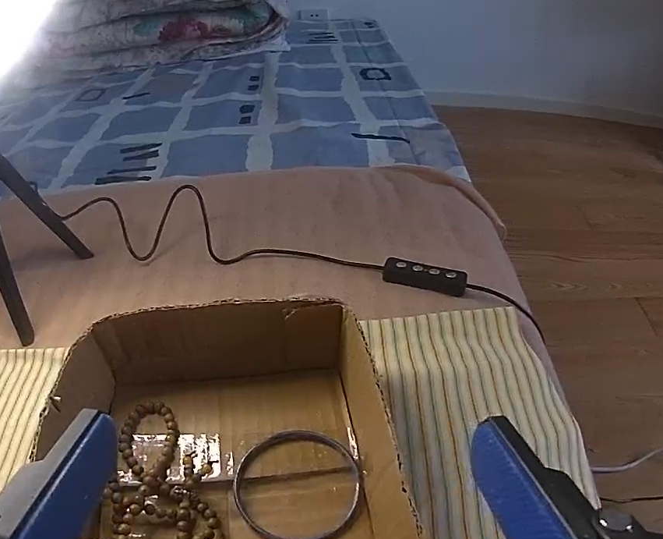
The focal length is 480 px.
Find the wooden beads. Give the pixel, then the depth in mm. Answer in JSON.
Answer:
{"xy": [161, 511], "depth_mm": 230}

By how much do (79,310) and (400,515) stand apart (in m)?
0.317

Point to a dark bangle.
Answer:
[297,489]

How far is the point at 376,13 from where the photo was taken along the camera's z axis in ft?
4.610

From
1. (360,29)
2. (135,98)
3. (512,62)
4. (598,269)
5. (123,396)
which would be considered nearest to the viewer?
(123,396)

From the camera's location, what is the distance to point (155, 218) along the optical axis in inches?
18.86

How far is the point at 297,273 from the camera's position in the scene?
0.409 meters

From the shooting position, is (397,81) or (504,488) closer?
(504,488)

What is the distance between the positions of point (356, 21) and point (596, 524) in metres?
1.494

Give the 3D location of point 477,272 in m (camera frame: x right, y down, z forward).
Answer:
(0.130, 0.002, 0.414)

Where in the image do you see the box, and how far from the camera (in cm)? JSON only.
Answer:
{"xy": [364, 355], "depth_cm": 26.0}

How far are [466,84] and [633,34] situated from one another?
0.726 meters

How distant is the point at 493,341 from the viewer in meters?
0.343

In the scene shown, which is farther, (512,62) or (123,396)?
(512,62)

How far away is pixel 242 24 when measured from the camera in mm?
970

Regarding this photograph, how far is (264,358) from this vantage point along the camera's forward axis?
305 millimetres

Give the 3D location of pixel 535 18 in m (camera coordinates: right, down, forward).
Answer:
(0.723, -0.862, 1.390)

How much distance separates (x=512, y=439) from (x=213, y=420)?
0.224 m

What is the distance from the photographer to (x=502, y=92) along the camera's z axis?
62.18 inches

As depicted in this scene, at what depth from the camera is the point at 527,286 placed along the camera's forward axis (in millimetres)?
886
